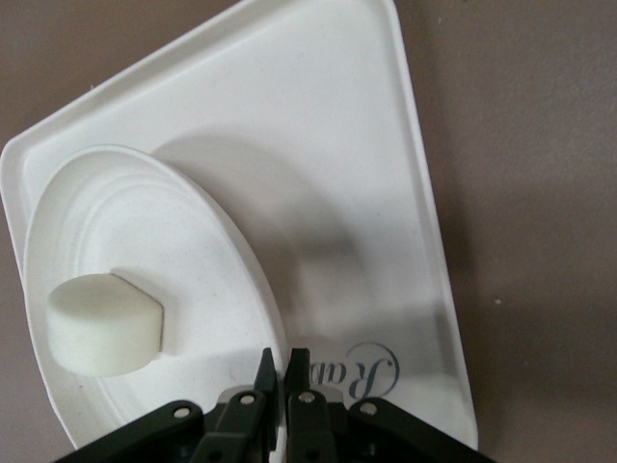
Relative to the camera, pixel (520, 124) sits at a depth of 131 millimetres.
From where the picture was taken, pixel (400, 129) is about 149 millimetres away.
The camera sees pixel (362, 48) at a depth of 151 millimetres.
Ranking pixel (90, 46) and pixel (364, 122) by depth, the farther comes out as pixel (90, 46).
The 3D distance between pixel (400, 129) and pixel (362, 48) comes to 37 millimetres.
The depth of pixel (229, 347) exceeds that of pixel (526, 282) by 50 millimetres.
